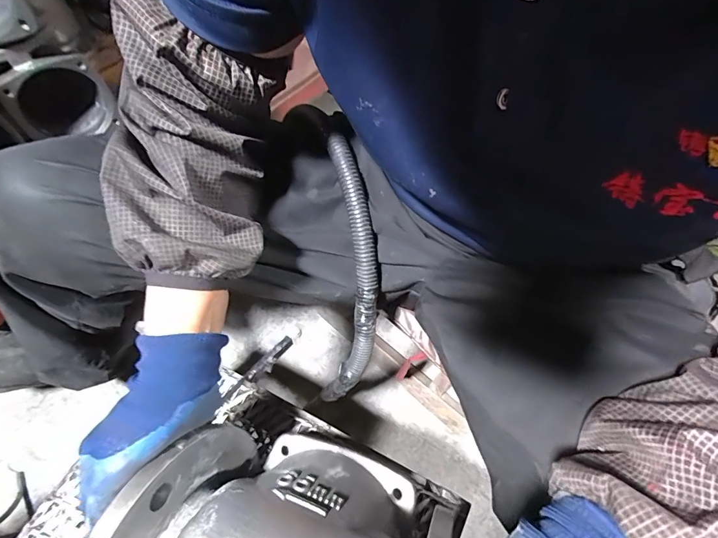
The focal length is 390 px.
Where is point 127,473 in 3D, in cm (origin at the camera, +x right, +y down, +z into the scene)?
(-14.5, 12.9, 24.2)

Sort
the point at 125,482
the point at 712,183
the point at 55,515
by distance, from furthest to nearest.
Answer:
the point at 55,515 > the point at 125,482 > the point at 712,183

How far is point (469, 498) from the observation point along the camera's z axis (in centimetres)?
57.6

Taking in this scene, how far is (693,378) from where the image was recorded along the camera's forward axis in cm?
22.1

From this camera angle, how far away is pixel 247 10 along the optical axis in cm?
21.3

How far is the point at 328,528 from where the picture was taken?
25.7 centimetres

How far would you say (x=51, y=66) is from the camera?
1.988ft

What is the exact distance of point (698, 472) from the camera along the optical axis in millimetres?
174

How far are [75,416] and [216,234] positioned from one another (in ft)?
1.812

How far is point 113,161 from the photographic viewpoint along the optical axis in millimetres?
262

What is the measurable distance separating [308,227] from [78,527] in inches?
14.94

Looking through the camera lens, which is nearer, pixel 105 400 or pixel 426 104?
pixel 426 104

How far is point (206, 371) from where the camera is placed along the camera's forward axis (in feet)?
0.917

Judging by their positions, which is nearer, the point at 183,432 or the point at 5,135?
the point at 183,432

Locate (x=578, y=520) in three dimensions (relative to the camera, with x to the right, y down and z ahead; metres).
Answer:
(0.108, 0.124, 0.191)

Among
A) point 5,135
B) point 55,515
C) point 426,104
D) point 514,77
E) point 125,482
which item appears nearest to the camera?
point 514,77

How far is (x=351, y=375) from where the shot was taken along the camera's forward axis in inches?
17.22

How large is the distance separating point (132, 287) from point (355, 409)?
0.399 m

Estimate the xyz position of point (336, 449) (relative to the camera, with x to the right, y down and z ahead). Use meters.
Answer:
(-0.021, 0.168, 0.360)

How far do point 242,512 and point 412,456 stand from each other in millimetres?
399

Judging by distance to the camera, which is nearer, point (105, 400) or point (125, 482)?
point (125, 482)

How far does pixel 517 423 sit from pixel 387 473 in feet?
0.422

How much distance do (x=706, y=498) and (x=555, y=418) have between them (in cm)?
10.9
